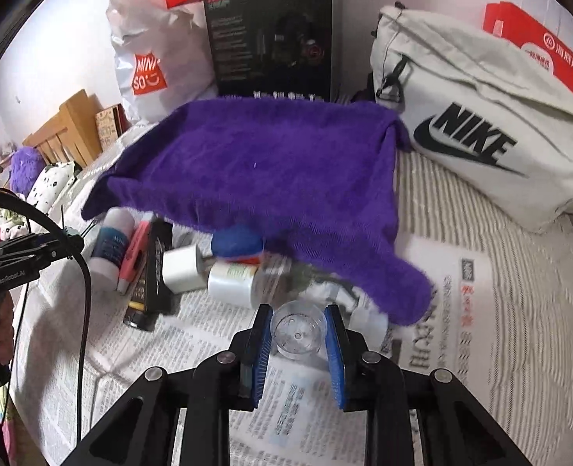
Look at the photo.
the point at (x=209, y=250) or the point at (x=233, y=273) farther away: The point at (x=209, y=250).
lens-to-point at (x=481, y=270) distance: 0.149 m.
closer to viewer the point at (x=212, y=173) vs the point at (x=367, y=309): The point at (x=367, y=309).
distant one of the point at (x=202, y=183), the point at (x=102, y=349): The point at (x=202, y=183).
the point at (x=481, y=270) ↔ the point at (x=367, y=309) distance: 0.108 m.
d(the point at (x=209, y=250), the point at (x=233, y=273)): 0.057 m.
